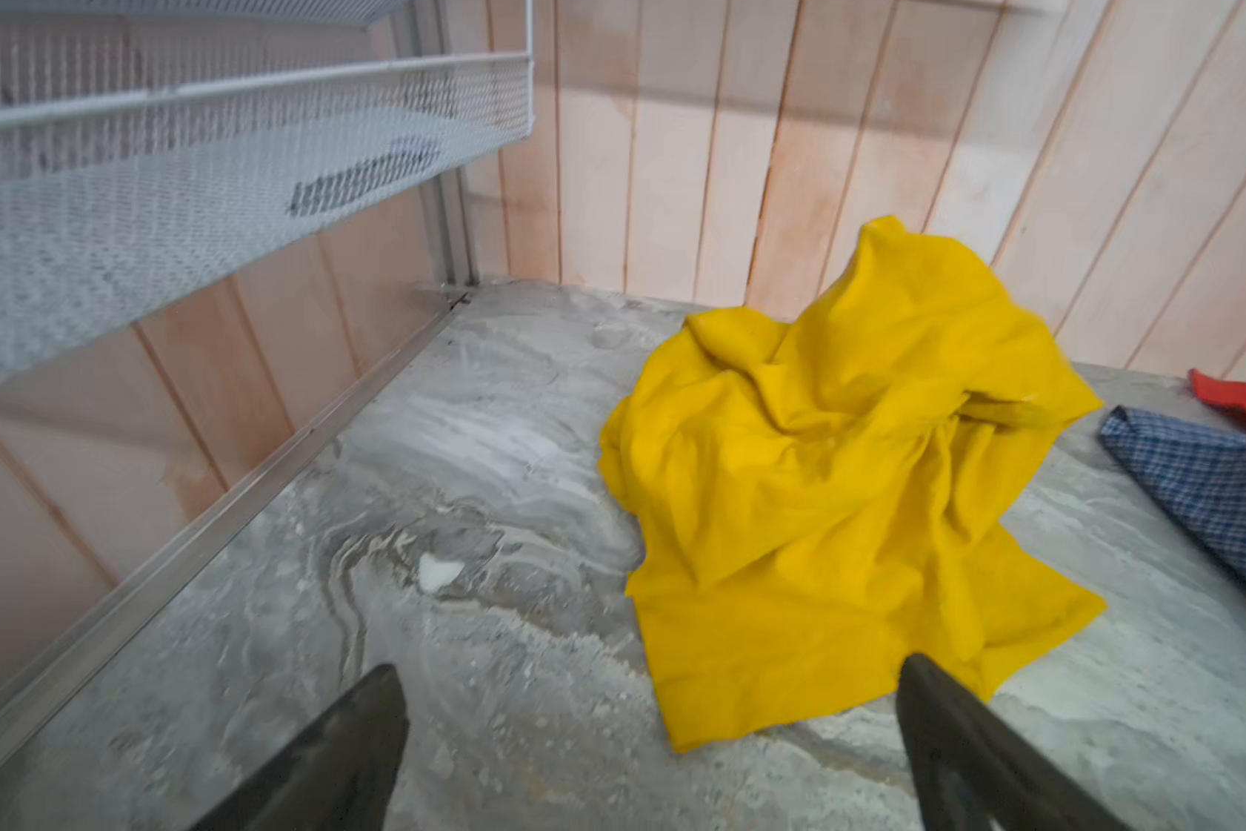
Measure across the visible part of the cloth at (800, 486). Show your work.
Real size ≈ 19.6 cm
Opposite edges: (637, 521), (1062, 432)
Size in the image = √((1062 − 637)² + (521 − 432)²) = 434 px
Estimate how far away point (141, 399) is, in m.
0.260
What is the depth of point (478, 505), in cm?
26.1
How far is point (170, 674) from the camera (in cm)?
18.8
